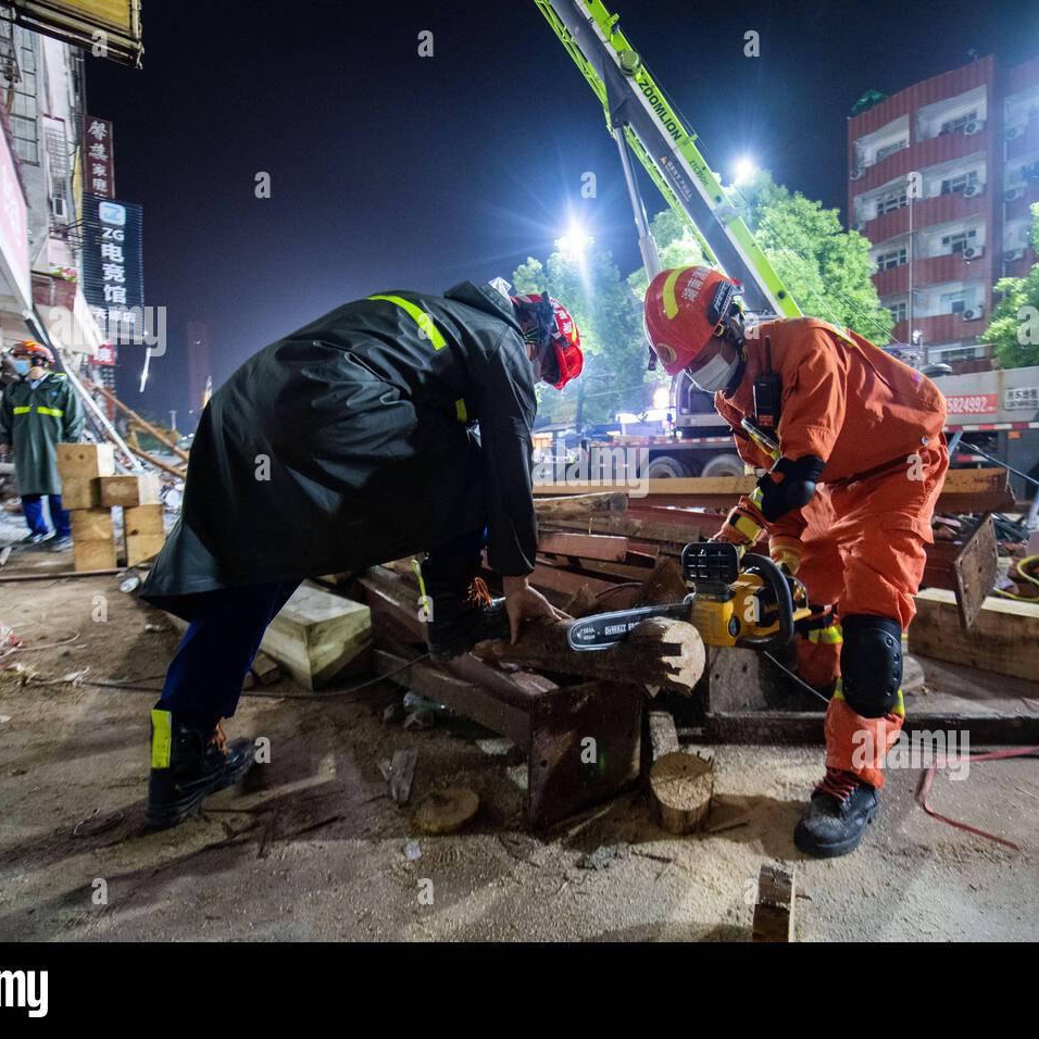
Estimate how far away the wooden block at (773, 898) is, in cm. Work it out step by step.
Edge pixels: (775, 864), (772, 942)
Physical size ≈ 19.2 cm
Size in pixels = √((775 - 772)² + (942 - 864)²) = 78 px
Focal length ≈ 570 px
Depth = focal length · physical size / size in pixels = 570 · 19.2 / 78 = 140.3 cm
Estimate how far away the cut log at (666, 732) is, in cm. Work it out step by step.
Edge pixels: (653, 710), (660, 757)
Physical size ≈ 19.9 cm
Size in pixels = √((660 - 653)² + (757 - 710)²) = 48 px
Depth = focal length · physical size / size in pixels = 570 · 19.9 / 48 = 236.3 cm
